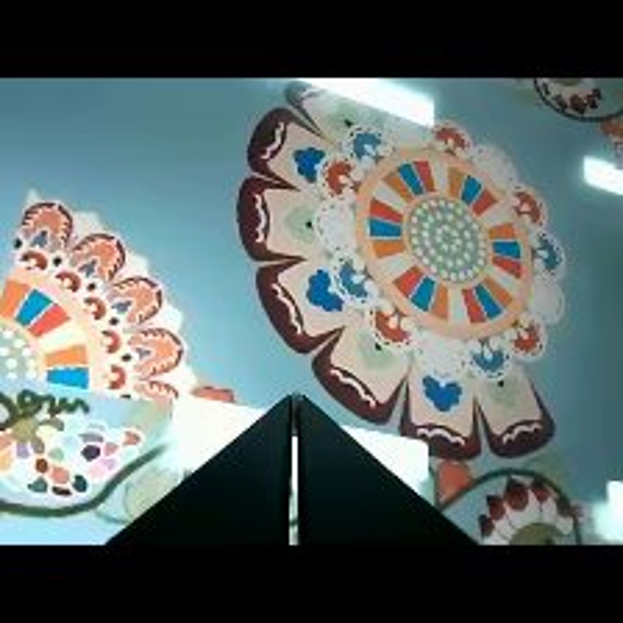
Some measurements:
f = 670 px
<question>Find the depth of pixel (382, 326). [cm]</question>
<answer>62.9 cm</answer>
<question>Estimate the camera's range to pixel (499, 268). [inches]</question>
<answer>27.8 in</answer>
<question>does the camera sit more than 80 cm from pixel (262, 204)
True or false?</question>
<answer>false</answer>
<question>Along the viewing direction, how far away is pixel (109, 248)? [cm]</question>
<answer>56.0 cm</answer>
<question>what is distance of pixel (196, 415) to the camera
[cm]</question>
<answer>53.7 cm</answer>
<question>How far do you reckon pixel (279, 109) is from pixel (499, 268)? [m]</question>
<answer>0.282 m</answer>
